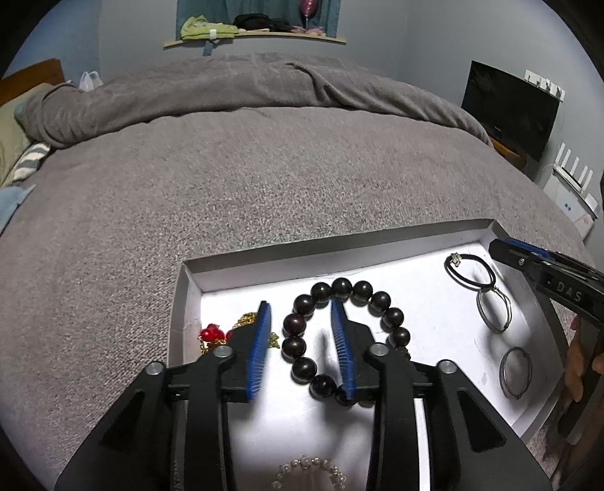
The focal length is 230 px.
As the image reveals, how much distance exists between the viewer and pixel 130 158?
12.36 inches

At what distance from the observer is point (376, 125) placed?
47.0cm

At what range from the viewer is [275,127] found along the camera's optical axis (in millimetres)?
404

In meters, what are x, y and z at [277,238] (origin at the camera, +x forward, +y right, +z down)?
(0.204, -0.022, -0.010)

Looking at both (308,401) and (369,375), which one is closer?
(369,375)

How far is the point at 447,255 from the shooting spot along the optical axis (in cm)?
19.2

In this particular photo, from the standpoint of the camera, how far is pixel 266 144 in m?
0.342

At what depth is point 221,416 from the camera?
0.049m

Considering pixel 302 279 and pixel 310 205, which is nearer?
pixel 302 279

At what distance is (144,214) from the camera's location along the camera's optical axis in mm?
215

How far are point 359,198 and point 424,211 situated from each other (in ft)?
0.271

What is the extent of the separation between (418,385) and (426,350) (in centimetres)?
9.0

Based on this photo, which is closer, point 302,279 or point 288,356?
point 288,356

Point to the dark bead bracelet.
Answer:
[294,325]

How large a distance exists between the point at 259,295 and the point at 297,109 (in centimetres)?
51.3

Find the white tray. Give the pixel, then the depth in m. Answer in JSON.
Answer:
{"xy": [185, 302], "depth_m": 0.127}

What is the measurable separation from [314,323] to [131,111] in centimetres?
71.0

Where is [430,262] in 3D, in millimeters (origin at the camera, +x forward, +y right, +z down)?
(187, 115, 11)

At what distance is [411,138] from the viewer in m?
0.442
